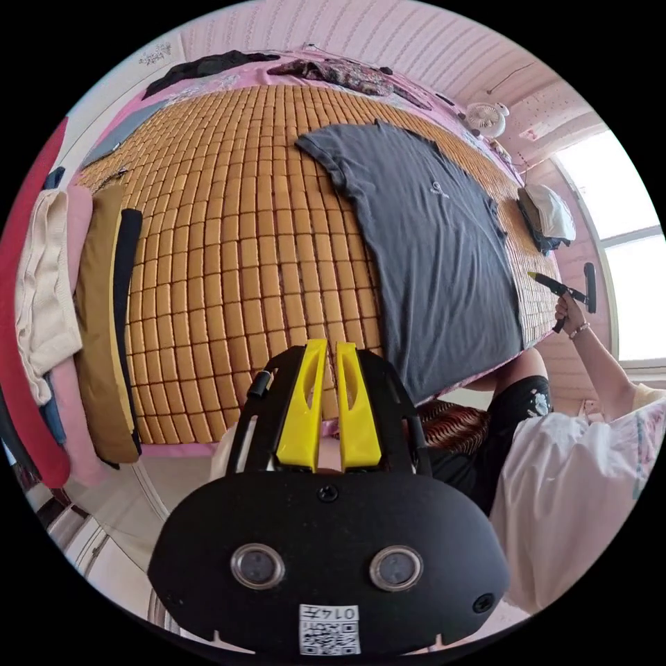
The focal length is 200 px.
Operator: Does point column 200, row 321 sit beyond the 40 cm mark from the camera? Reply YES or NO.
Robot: NO.
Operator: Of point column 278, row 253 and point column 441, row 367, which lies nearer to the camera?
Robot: Point column 278, row 253.
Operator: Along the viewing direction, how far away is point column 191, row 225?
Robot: 19.1 cm.
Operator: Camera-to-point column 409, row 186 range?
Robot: 29.3 cm.
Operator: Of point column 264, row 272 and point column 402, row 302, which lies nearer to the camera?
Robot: Point column 264, row 272.
